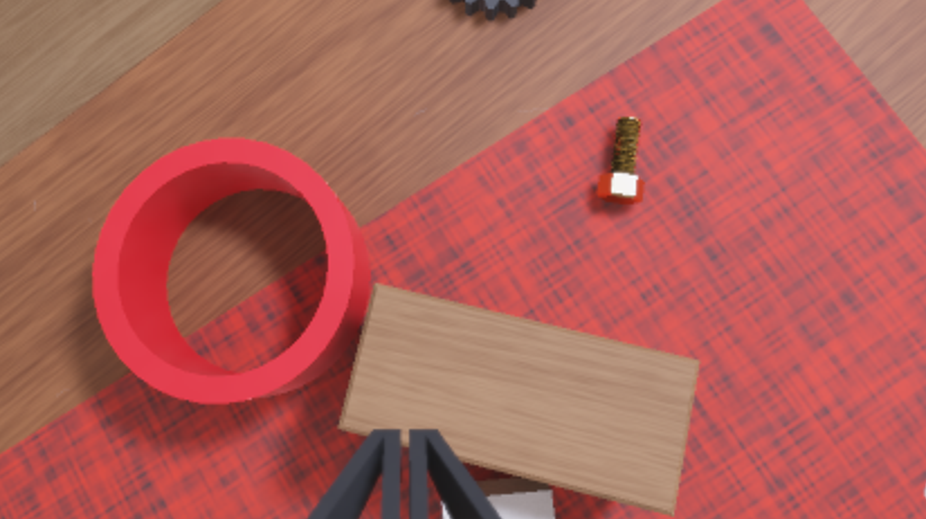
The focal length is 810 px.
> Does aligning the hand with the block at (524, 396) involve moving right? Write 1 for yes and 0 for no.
1
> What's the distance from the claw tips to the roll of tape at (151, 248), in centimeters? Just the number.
24.6
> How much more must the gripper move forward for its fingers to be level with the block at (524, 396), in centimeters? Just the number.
13.0
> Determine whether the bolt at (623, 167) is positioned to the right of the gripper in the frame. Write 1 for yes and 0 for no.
1
